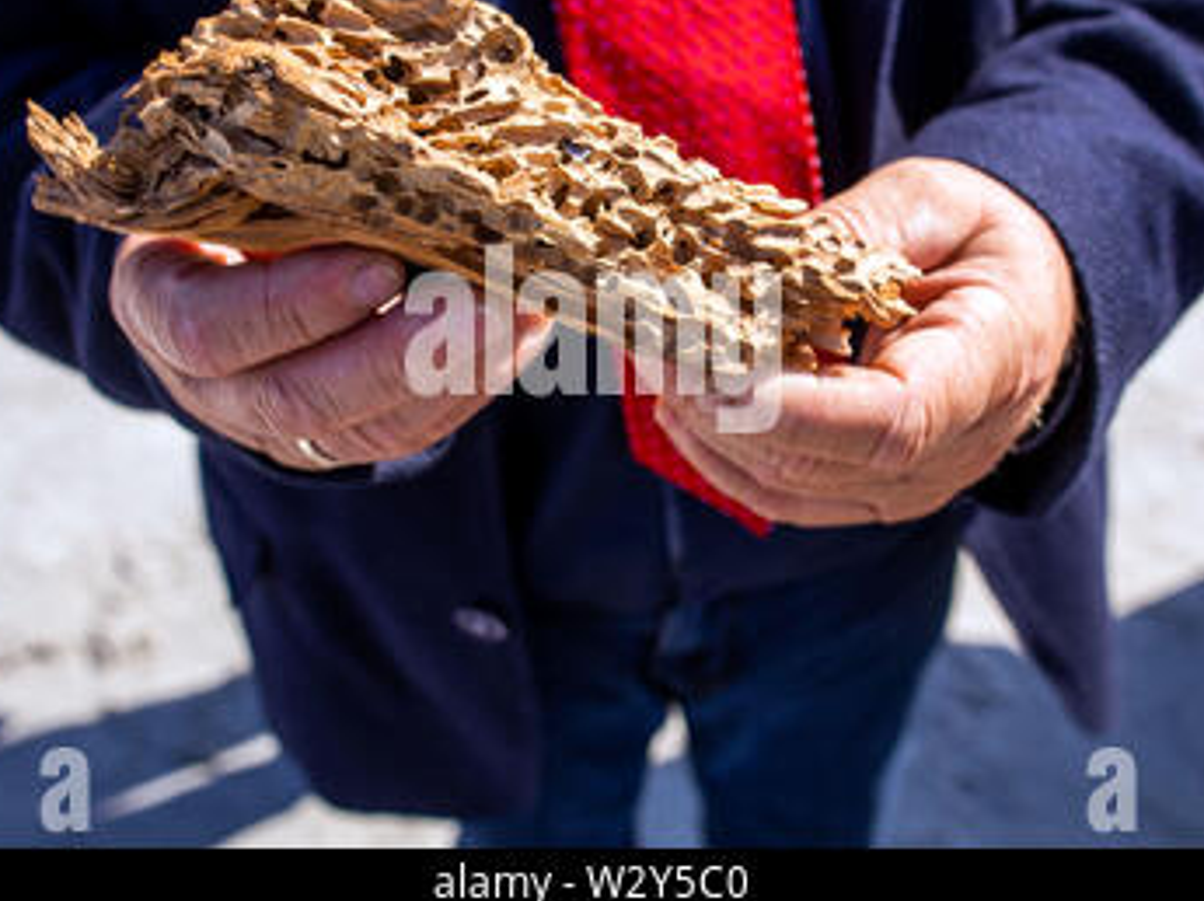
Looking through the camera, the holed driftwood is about 53.9 centimetres away.
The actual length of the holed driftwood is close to 31.0 centimetres.
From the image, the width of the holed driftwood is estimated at 9.0 centimetres.
